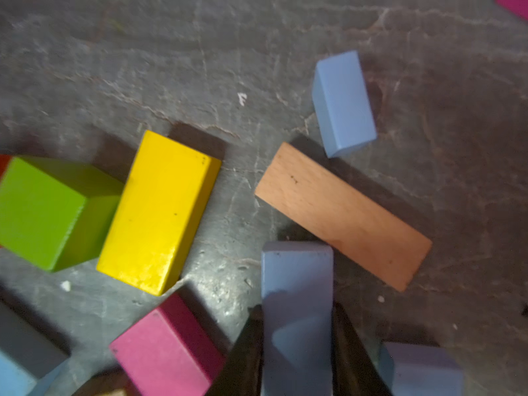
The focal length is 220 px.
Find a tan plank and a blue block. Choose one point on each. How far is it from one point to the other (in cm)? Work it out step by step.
Tan plank: at (298, 186), depth ~ 9.3 cm
Blue block: at (295, 263), depth ~ 8.6 cm
Gap in the image plane ~ 2.8 cm
Depth gap = 9.3 - 8.6 = 0.7 cm
Total distance = sqrt(gap in the image plane**2 + depth gap**2) = sqrt(2.8**2 + 0.7**2) = 2.9 cm
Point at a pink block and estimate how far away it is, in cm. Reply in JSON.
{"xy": [170, 359], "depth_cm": 9.5}
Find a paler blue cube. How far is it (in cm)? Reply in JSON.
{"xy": [340, 92], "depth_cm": 7.9}
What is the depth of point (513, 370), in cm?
10.9
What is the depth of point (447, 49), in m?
0.105
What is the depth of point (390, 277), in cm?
9.4
